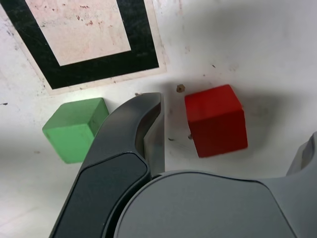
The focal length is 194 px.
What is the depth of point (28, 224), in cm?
30.8
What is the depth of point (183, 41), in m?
0.141
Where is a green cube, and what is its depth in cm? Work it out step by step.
Location: (76, 128)
Opposite edges: (57, 153), (87, 99)
Size in pixels = sqrt((87 - 57)^2 + (153 - 99)^2) = 62 px
Actual size ≈ 5.2 cm
Depth = focal length * actual size / size in pixels = 194 * 5.2 / 62 = 16.3 cm
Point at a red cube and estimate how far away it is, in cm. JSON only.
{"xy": [216, 120], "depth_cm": 13.7}
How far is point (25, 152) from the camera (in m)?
0.212
